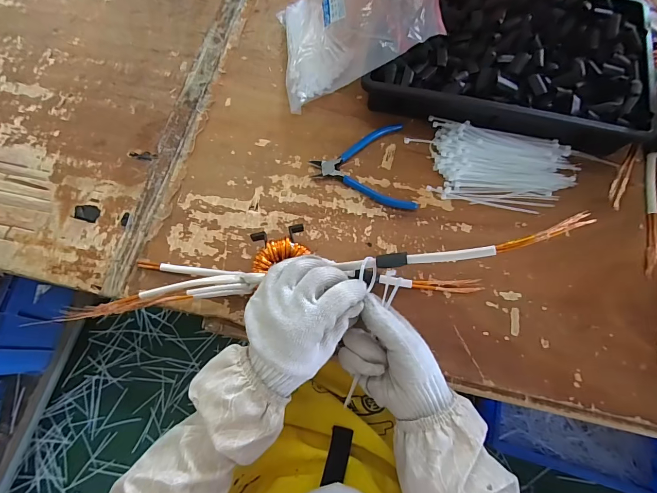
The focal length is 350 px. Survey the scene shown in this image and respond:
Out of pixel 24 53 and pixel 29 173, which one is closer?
pixel 29 173

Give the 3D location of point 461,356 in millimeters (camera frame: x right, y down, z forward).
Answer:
(154, 127, 410)

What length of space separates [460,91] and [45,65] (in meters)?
0.631

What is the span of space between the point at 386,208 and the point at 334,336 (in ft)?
0.667

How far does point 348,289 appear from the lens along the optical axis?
1.031 ft

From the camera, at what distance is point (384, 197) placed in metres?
0.467

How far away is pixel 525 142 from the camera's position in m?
0.479

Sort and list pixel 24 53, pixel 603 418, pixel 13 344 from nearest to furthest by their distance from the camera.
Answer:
1. pixel 603 418
2. pixel 24 53
3. pixel 13 344

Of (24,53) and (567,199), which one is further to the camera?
(24,53)

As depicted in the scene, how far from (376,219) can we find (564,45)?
0.356m

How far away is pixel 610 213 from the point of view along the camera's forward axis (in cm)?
45.6

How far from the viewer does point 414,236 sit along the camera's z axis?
1.485 ft

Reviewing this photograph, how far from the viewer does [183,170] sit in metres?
0.472

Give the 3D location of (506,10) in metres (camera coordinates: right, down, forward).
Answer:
(0.250, -0.333, 0.491)

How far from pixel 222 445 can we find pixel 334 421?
16.5 cm

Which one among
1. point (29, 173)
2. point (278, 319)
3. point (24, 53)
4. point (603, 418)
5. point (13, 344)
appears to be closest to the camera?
point (278, 319)

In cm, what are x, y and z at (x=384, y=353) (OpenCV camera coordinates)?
(5.6, 10.7, 35.2)

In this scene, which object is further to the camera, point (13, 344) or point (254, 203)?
point (13, 344)

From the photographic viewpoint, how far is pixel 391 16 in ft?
1.372

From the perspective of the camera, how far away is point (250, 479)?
1.397ft

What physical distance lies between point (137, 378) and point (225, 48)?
3.264 ft

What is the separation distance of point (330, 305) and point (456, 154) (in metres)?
0.294

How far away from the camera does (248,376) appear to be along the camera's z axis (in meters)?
0.316
